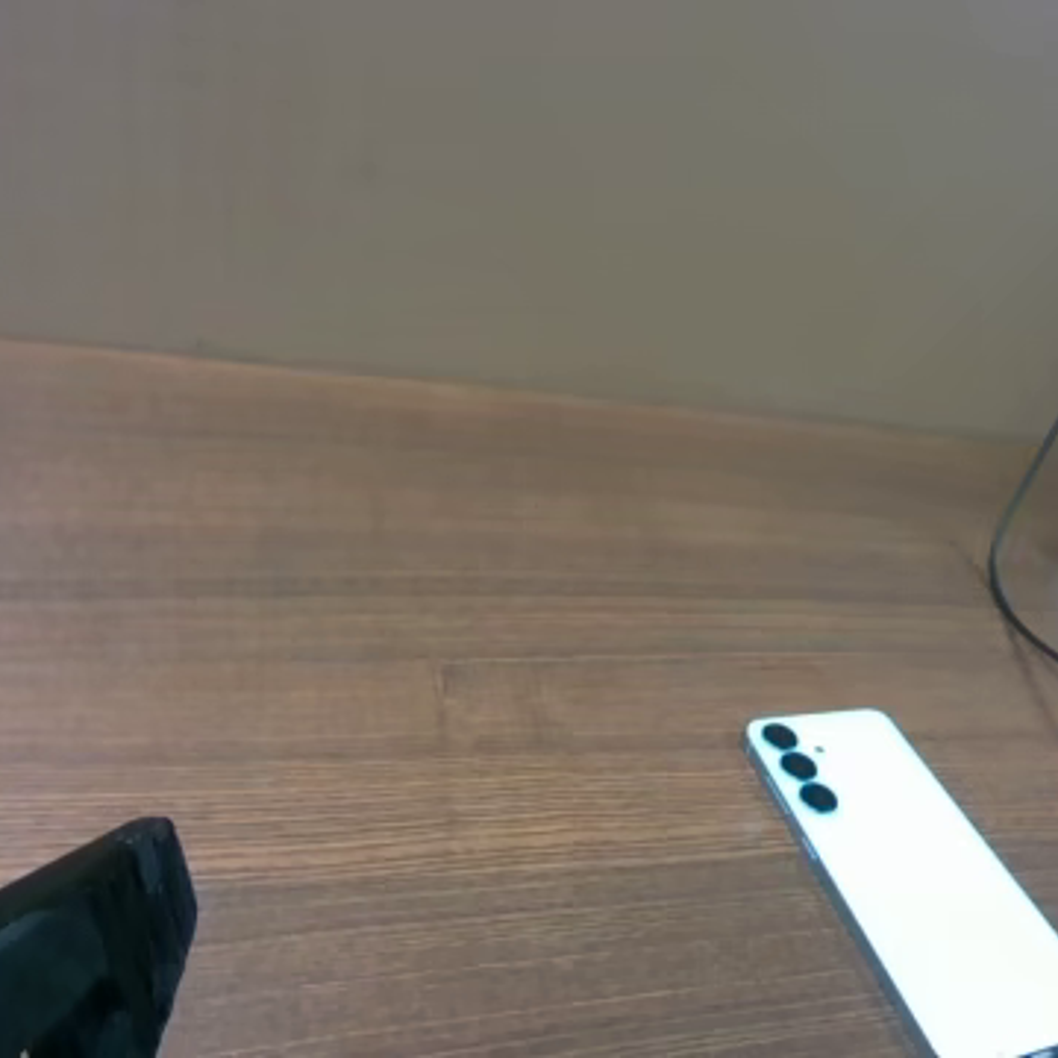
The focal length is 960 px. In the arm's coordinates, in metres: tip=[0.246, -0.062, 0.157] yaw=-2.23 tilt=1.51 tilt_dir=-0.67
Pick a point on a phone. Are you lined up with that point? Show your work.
Phone: at (997, 994)
Going straight down, the gripper lands: below the image
Error right in the image: about 0.144 m
Error up in the image: about 0.119 m
Image right, in the arm's axes = (cos(yaw), sin(yaw)) = (cos(-2.23), sin(-2.23)) = (-0.612, -0.790)
Image up, in the arm's axes = (-sin(yaw), cos(yaw)) = (0.790, -0.612)
Move = error right * image right + error up * image up = 0.144 * (-0.612, -0.790) + 0.119 * (0.790, -0.612) = (0.006, -0.187) m
Target = tip + move = (0.246, -0.062) + (0.006, -0.187) = (0.252, -0.249) m
Distance to move = sqrt(0.006^2 + (-0.187)^2) = 0.187 m
Lined up (within 0.02 m)? 0.187 >= 0.02, so no
